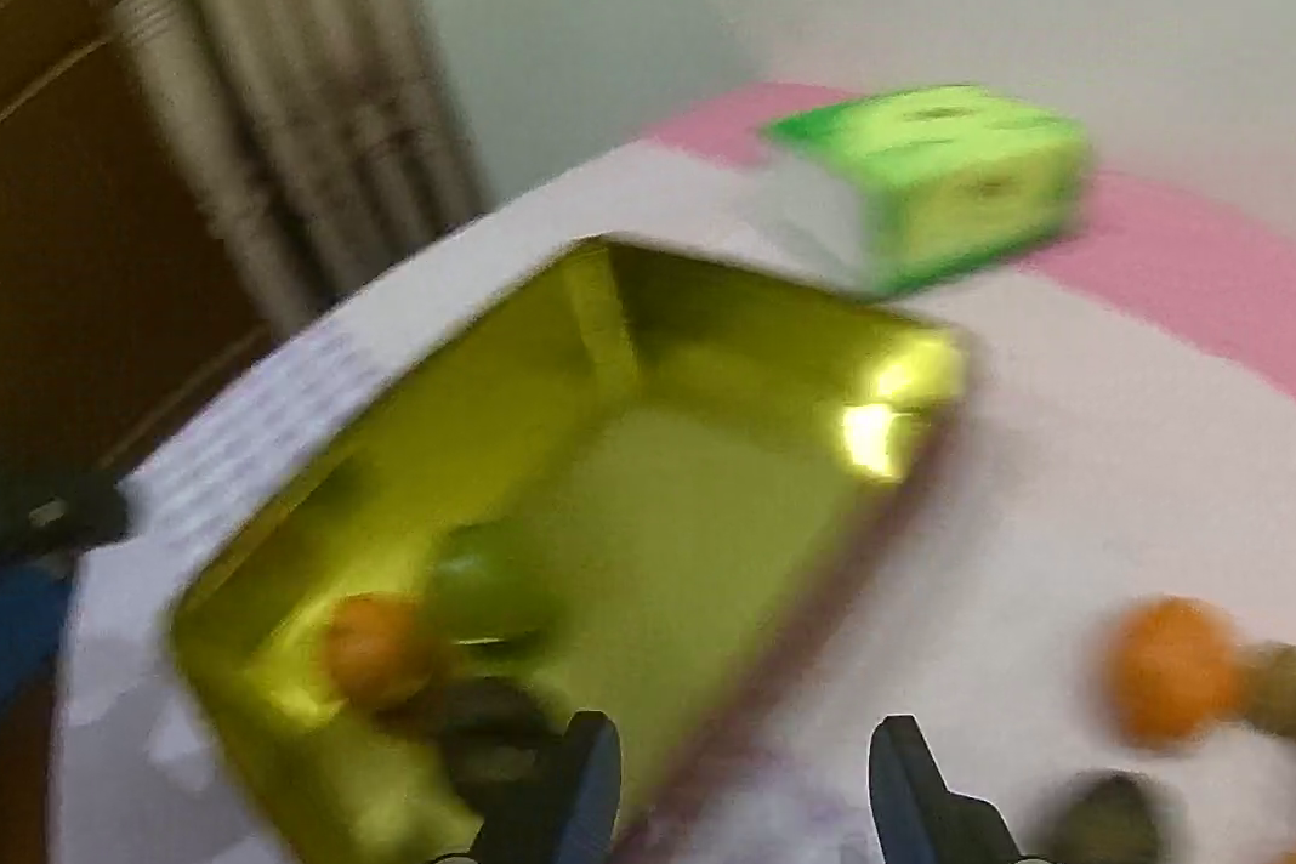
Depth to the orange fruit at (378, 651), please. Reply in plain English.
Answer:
The camera sees the orange fruit at (378, 651) at a depth of 20.5 centimeters.
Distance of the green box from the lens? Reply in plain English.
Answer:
The estimated depth of the green box from the camera is 27.8 centimeters.
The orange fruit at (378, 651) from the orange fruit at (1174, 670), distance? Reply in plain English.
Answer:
The distance separating the orange fruit at (378, 651) and the orange fruit at (1174, 670) is roughly 22.4 centimeters.
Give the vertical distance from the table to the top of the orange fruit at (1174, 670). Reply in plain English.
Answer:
The top of the orange fruit at (1174, 670) is 3.2 centimeters above the table.
